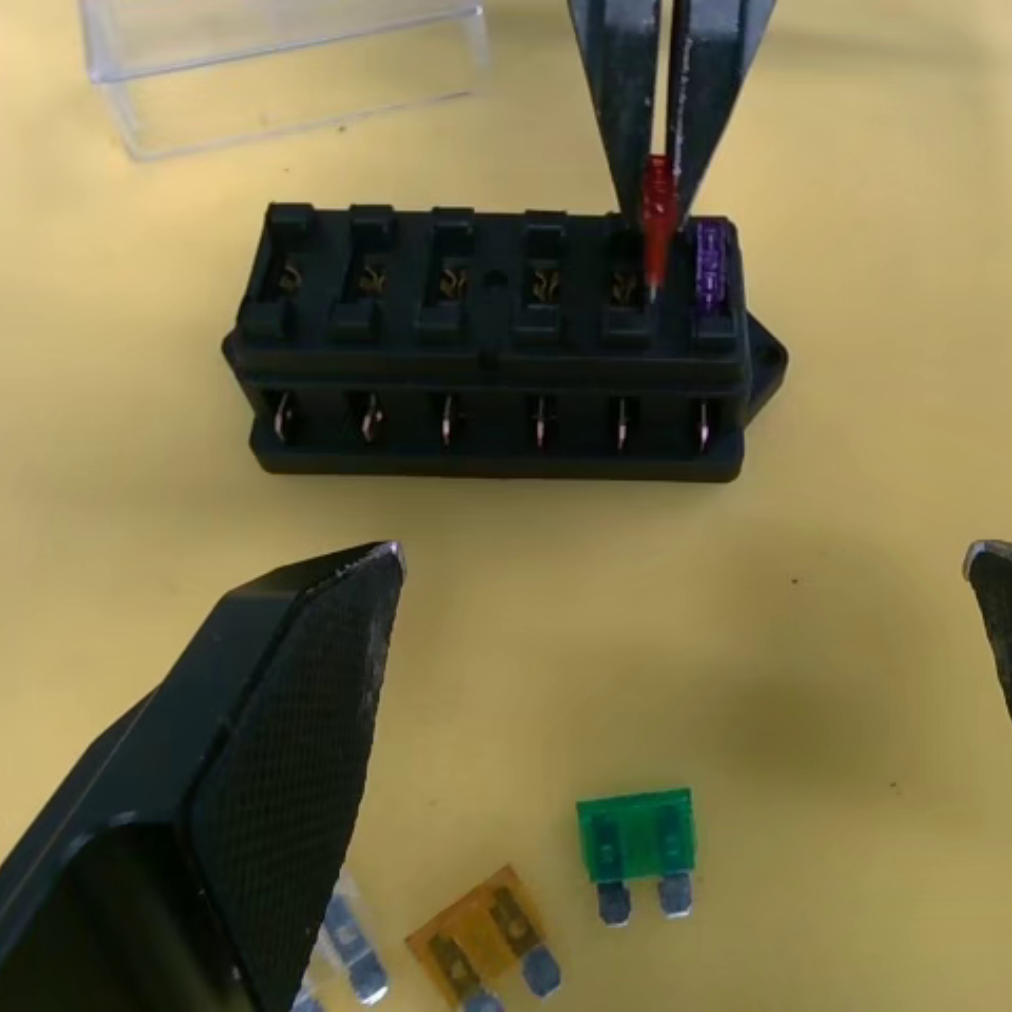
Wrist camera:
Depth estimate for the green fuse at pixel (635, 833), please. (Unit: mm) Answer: approximately 122 millimetres
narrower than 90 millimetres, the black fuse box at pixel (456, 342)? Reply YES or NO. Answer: YES
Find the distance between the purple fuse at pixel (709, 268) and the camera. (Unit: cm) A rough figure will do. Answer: approximately 14 centimetres
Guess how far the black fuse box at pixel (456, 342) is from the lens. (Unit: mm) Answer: approximately 135 millimetres
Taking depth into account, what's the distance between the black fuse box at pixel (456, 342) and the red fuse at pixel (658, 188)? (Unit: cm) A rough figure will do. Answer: approximately 4 centimetres
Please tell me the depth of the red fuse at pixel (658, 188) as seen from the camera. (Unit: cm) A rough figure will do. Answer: approximately 13 centimetres
